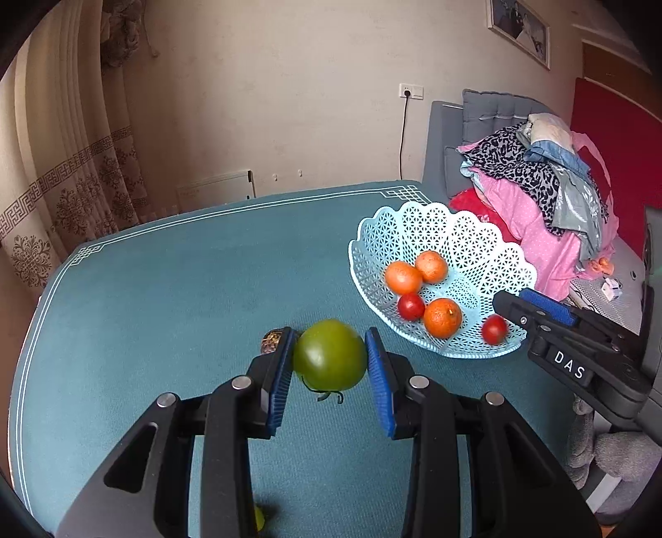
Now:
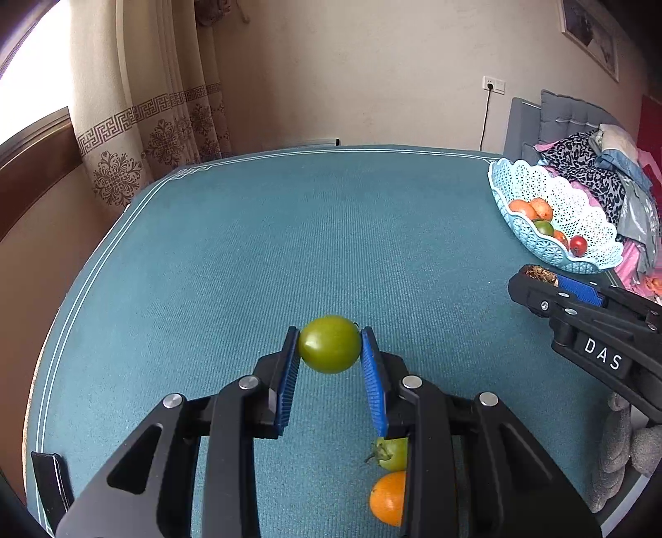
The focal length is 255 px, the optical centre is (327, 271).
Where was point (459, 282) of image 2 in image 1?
[304, 392]
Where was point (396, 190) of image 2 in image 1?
[257, 268]
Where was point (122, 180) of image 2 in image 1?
[35, 262]
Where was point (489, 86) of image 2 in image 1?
[406, 93]
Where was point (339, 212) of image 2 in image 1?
[193, 312]
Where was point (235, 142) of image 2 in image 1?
[149, 186]
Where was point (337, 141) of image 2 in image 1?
[249, 173]
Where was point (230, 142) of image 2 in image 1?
[144, 186]
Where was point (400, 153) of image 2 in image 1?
[279, 206]
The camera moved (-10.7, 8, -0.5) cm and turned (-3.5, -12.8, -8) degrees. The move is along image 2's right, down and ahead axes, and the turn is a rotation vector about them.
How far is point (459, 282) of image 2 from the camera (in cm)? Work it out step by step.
In image 1: (304, 392)
Lens distortion: too large to triangulate
Estimated depth ≈ 20.9 cm
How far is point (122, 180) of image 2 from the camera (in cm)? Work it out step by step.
In image 1: (35, 262)
Lens distortion: too large to triangulate
Estimated depth ≈ 41.3 cm
